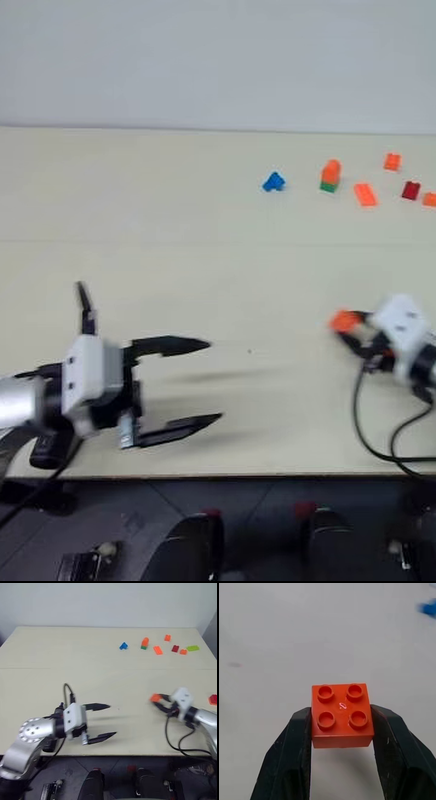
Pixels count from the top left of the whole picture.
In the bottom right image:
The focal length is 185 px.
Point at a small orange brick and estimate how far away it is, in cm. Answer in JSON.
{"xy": [341, 716], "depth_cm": 8.9}
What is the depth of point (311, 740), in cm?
8.5
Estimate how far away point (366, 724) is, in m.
0.08
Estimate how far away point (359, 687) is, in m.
0.10
